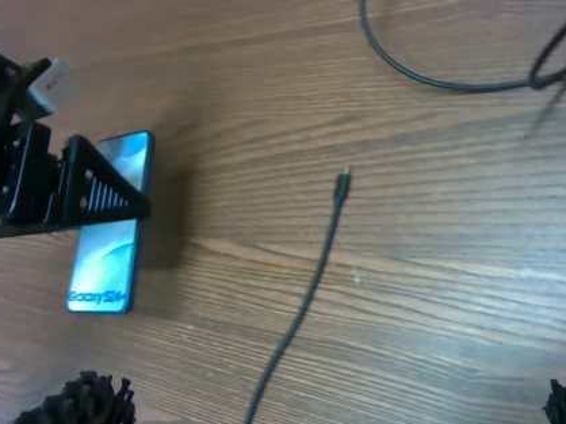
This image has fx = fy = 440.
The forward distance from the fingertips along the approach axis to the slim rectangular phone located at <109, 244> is 25.9 centimeters.
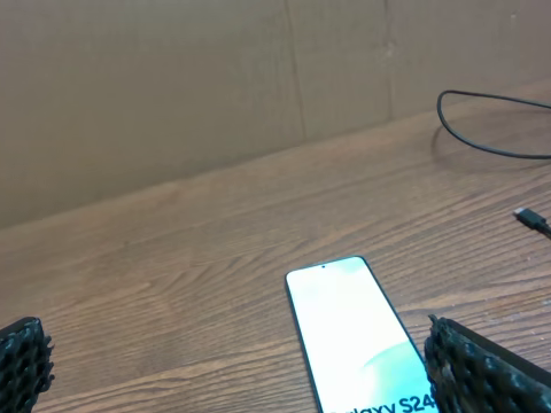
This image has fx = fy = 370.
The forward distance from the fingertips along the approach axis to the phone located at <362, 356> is 11.7 centimeters.
